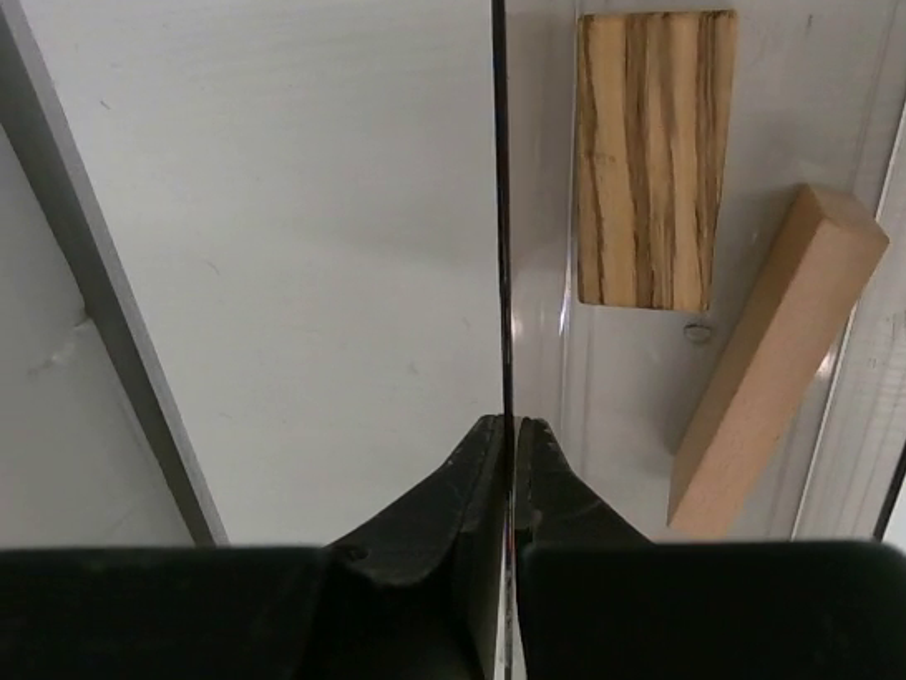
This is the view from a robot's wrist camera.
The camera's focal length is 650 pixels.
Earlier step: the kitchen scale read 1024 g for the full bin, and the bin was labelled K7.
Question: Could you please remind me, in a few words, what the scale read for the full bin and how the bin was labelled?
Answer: 1024 g, labelled K7

Question: What width must the gripper clear to close on the striped flat block at pixel [652, 160]? I need it in cm.
Answer: 2.9

Question: The striped flat block at pixel [652, 160]: how long? I need it in cm.
Answer: 5.8

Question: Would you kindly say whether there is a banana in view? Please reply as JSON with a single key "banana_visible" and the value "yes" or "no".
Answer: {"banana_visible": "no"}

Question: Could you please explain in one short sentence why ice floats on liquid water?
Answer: Ice floats because it is less dense than liquid water.

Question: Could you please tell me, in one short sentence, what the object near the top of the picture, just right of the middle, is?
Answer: It is a rectangular block with light and dark brown wood-like stripes.

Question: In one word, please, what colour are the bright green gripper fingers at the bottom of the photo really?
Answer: Black

